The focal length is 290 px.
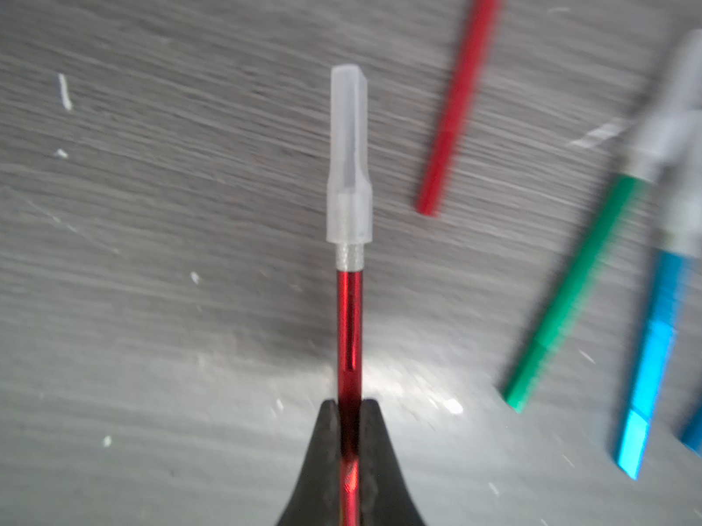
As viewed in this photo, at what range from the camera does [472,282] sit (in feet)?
0.38

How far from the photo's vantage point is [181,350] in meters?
0.11

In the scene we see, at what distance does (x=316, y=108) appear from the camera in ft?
0.32

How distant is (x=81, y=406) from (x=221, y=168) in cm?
9.8

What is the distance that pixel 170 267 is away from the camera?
0.10 m

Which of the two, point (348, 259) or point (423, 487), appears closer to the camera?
point (348, 259)

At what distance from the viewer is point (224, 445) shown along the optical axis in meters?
0.12

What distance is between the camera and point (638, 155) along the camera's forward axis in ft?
0.37

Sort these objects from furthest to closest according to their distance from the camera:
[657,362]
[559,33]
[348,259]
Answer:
[657,362] → [559,33] → [348,259]

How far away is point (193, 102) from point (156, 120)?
1.3cm

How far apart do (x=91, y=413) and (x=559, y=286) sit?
18.6cm

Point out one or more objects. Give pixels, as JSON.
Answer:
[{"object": "red carving knife", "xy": [349, 319]}]

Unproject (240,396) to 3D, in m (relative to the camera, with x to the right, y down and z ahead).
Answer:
(-0.043, 0.048, 0.115)

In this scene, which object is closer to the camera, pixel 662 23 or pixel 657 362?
pixel 662 23

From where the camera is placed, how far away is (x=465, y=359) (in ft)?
0.40

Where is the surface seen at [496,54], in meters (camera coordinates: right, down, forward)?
(0.050, -0.067, 0.100)

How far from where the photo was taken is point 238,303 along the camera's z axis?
107mm

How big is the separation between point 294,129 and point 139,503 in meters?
0.15
